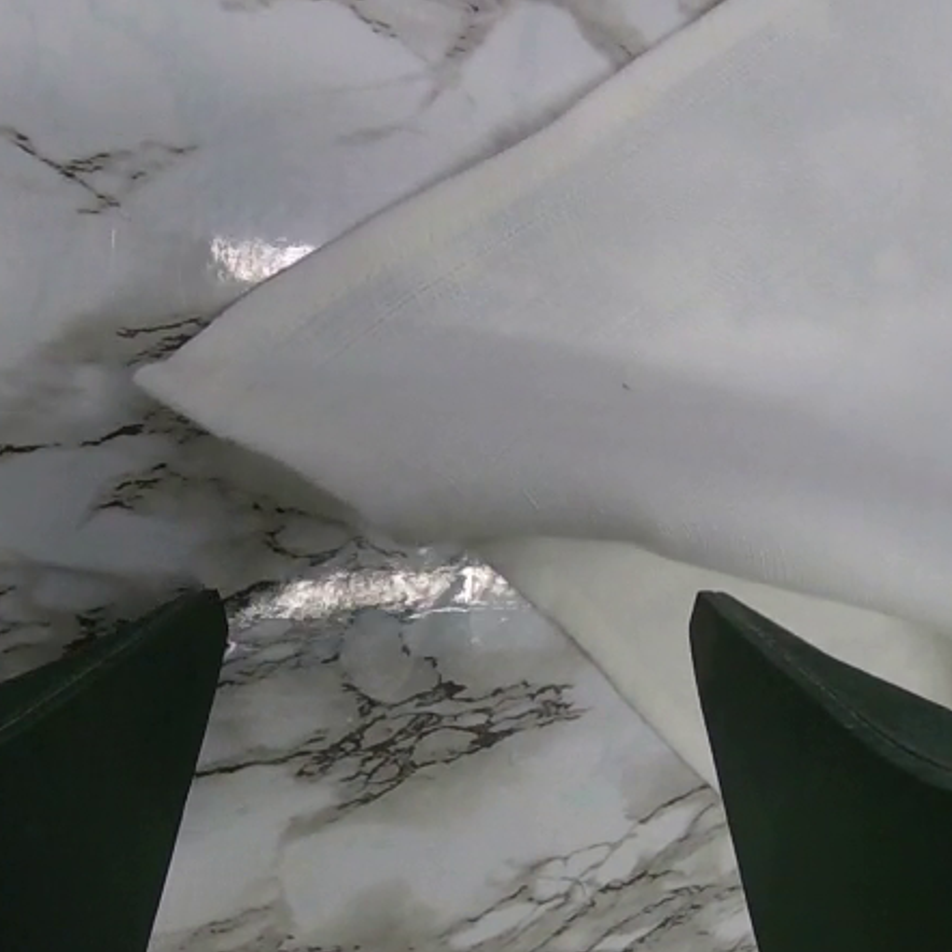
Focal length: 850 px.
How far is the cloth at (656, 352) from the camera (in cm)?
19.8
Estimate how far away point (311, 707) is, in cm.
17.2
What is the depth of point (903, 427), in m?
0.23
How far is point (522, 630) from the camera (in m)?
0.19
